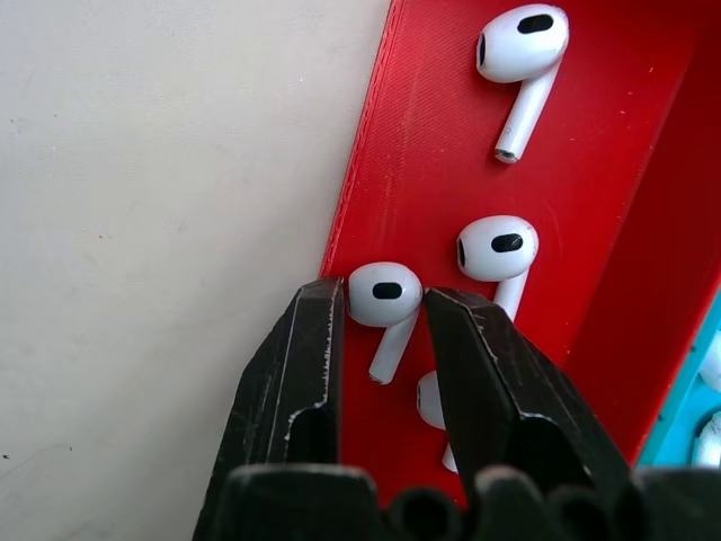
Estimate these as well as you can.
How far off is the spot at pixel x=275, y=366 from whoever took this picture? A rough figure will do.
The spot at pixel x=275, y=366 sits about 7 centimeters away.
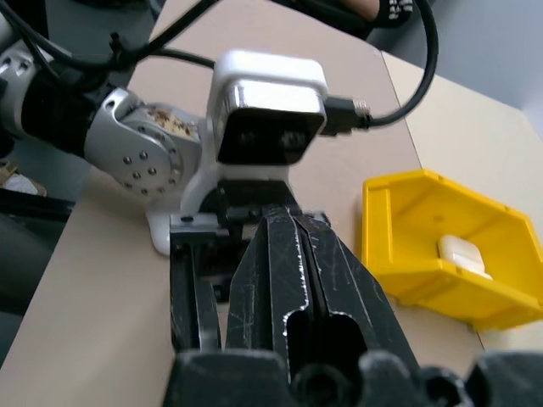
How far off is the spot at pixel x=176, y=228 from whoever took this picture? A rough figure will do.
The spot at pixel x=176, y=228 sits about 14 centimeters away.
